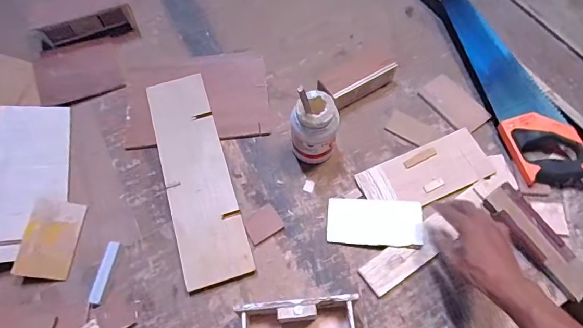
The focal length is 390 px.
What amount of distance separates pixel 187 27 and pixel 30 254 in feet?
1.78

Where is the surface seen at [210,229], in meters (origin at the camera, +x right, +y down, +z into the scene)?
(-0.136, 0.109, 0.649)

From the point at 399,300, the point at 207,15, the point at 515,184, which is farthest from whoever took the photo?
the point at 207,15

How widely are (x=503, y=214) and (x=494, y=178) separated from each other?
76 mm

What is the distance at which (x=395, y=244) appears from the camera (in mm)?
635

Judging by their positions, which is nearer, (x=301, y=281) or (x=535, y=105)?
(x=301, y=281)

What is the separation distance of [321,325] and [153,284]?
280mm

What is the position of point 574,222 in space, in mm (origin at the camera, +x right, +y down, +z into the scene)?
(484, 101, 663)

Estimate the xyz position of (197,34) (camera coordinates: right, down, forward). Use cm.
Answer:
(-20.6, -28.6, 85.2)

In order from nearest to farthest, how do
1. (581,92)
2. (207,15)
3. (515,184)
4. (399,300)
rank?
(399,300) < (515,184) < (581,92) < (207,15)

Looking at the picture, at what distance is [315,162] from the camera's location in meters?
0.72

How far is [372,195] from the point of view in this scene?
67.9 centimetres

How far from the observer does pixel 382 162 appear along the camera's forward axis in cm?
71.9

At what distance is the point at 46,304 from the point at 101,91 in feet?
1.36

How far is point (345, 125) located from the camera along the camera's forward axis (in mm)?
732

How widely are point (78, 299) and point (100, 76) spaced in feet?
1.47

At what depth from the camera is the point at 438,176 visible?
0.69 metres

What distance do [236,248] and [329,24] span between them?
0.55 m

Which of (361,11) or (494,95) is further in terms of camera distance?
(361,11)

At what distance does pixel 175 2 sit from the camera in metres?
0.90

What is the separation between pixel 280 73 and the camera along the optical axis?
80.7cm

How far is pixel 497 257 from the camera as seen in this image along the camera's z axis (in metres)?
0.47

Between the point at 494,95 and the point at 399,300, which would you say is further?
the point at 494,95
